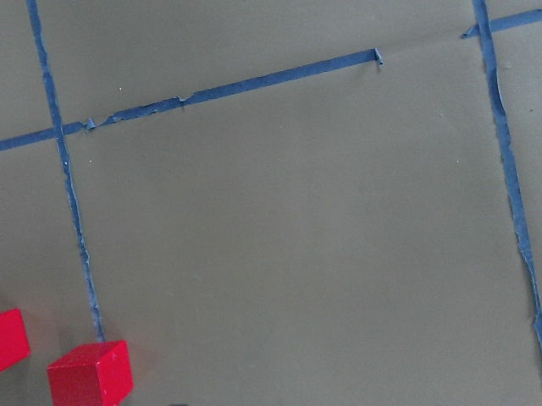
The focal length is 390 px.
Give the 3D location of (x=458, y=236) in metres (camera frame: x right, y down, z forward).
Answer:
(0.161, 0.030, 0.338)

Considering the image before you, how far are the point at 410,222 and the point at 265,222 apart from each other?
0.420ft

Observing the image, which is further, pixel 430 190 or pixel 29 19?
pixel 29 19

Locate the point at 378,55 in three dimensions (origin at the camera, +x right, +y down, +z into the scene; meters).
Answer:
(0.092, -0.127, 0.339)

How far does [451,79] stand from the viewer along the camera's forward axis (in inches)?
13.14

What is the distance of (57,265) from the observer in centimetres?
38.5

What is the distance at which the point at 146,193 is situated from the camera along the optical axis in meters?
0.37

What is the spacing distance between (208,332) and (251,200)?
132mm

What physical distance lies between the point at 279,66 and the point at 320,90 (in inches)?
1.70

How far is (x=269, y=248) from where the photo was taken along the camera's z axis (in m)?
0.36

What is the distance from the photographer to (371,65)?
1.120ft

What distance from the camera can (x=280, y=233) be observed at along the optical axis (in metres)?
0.36

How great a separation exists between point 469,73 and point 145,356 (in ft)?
1.28

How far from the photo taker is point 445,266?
13.41 inches

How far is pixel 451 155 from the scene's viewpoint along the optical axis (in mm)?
336

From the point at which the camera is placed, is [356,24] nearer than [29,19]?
Yes

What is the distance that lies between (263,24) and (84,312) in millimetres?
322

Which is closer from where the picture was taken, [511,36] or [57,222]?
[511,36]

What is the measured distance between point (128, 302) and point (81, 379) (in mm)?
75

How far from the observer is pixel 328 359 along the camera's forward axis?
1.169 ft

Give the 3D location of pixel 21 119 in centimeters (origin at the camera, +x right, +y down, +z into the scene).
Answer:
(-24.6, -8.1, 38.4)
